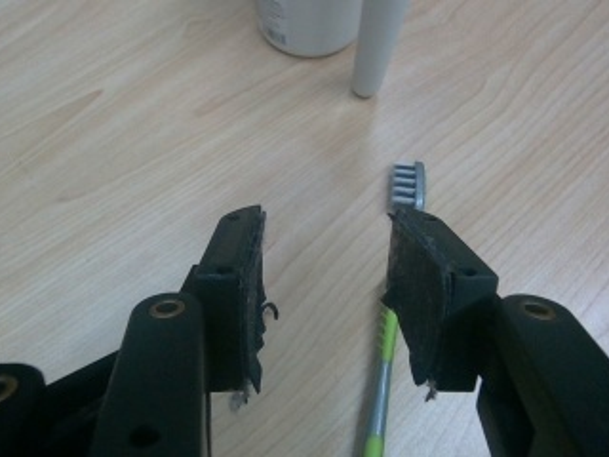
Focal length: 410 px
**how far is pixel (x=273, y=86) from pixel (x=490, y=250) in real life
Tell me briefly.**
~15.5 centimetres

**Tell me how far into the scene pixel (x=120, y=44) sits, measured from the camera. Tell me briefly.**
26.2 centimetres, roughly.

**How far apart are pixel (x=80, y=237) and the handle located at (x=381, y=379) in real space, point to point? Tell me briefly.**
Close to 16.8 centimetres.

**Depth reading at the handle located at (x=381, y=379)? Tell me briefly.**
The camera is 18.5 centimetres from the handle located at (x=381, y=379).

